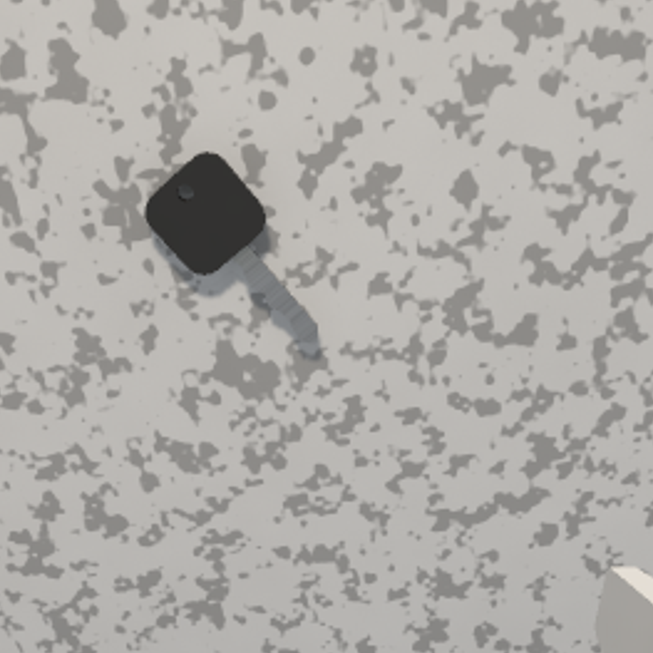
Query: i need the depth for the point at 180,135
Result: That's 21.1cm.
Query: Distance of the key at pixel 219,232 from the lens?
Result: 21.6cm, roughly.
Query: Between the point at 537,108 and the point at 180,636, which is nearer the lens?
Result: Should be the point at 537,108.
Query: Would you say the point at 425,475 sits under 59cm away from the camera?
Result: Yes
